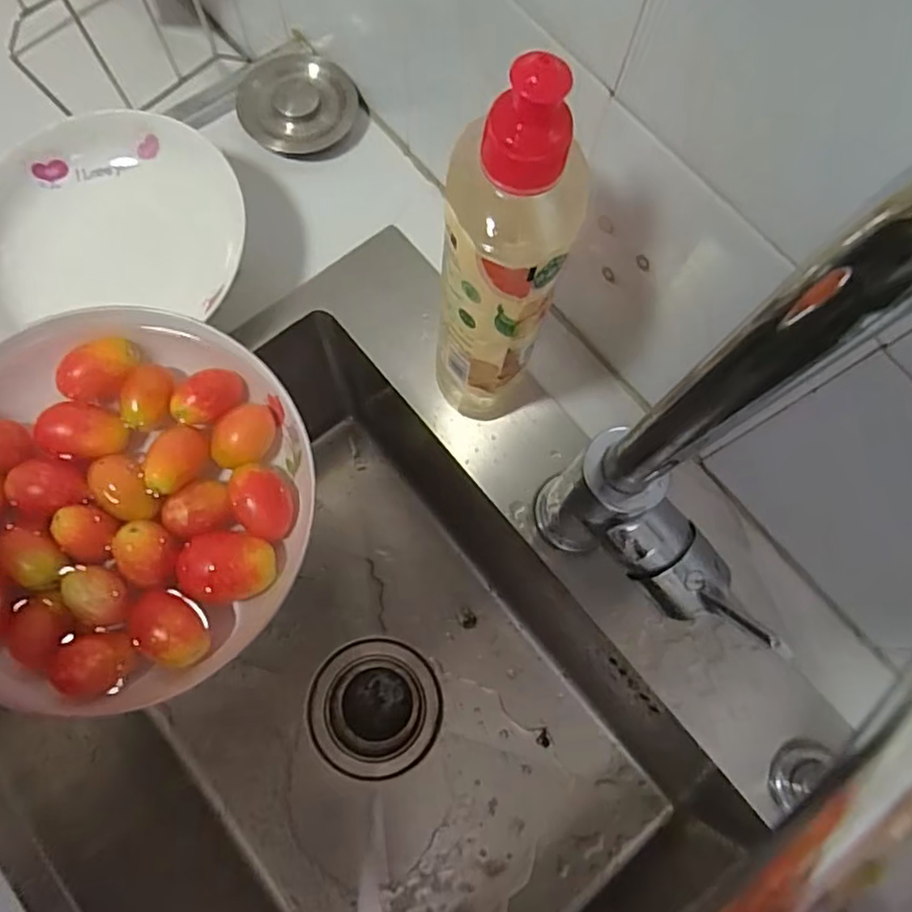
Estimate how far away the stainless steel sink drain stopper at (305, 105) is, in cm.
45.8
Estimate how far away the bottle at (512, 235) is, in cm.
30.6
